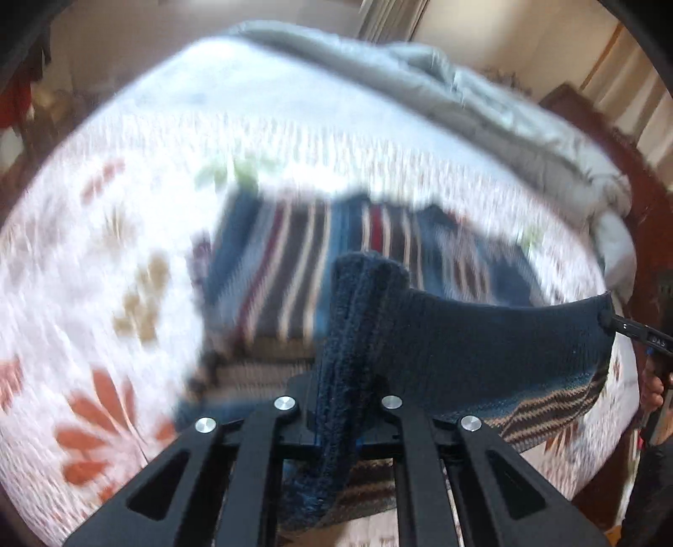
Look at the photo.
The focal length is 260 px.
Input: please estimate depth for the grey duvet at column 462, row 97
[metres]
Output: 0.598 metres
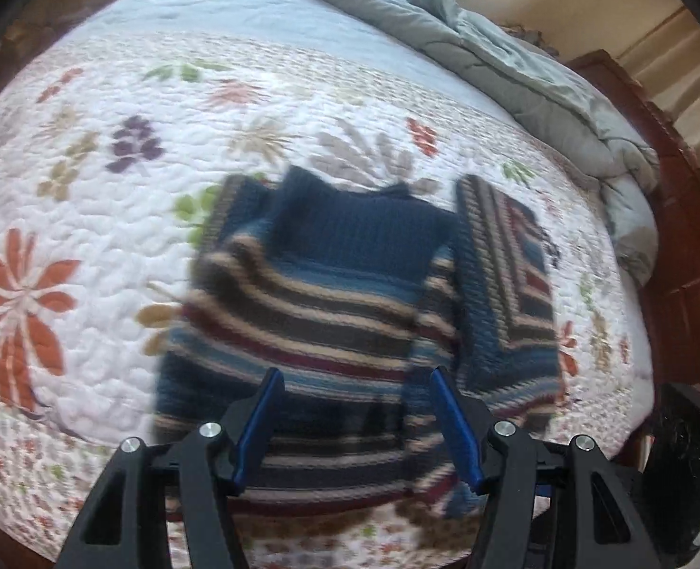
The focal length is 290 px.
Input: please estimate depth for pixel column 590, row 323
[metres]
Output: 0.395 metres
